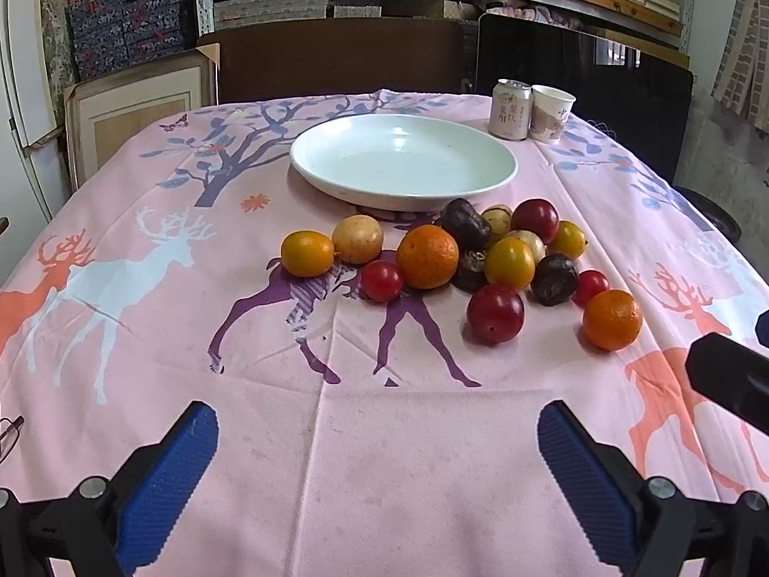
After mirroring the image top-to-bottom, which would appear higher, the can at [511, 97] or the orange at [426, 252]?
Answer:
The orange.
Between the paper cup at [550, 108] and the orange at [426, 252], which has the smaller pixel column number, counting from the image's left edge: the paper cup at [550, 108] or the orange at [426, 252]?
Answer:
The orange.
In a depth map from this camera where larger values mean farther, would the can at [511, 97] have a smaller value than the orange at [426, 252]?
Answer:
No.
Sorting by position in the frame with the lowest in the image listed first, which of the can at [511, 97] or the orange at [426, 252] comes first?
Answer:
The orange.
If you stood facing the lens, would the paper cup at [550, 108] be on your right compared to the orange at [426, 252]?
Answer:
No.
